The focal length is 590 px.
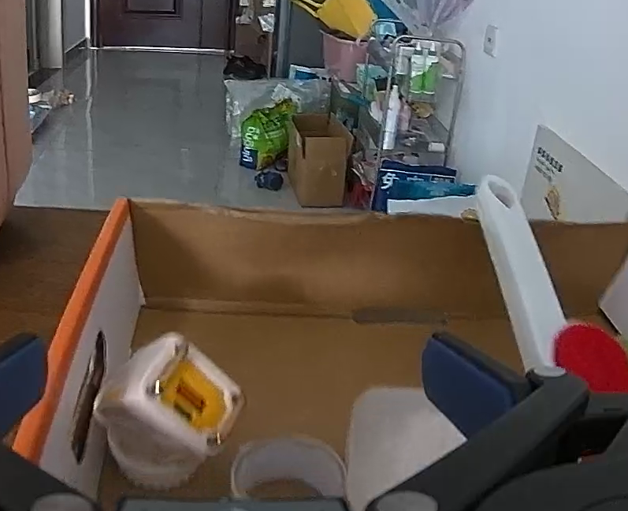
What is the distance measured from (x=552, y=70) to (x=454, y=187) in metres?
0.530

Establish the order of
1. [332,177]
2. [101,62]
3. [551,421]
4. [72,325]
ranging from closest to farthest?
[551,421] → [72,325] → [332,177] → [101,62]

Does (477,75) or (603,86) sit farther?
(477,75)

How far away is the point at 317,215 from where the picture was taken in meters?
0.319

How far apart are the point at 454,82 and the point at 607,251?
5.311 feet

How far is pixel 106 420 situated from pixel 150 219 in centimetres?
12.9

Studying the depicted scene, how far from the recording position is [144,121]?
290.5 centimetres

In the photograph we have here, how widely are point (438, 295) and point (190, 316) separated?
14.7 cm

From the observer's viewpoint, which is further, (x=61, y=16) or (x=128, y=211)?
(x=61, y=16)

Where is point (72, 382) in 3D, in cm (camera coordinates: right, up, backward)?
(-8.6, -4.8, -19.8)

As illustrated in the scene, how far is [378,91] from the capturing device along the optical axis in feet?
6.622

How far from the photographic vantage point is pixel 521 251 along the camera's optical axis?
0.295 metres

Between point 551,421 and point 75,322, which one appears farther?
point 75,322

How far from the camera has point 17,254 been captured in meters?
0.360

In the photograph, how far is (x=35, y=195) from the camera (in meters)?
2.084

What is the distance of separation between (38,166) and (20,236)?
7.158 feet

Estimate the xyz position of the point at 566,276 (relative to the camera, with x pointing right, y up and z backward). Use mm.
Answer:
(164, -16, -358)

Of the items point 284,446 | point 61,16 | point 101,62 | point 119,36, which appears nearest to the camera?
point 284,446

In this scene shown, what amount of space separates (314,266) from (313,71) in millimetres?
2513

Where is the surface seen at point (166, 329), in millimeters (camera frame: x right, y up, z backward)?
(-81, -42, -318)

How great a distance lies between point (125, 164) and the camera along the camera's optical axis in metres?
2.418

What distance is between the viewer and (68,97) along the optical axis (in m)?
3.021

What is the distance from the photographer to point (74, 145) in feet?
8.300
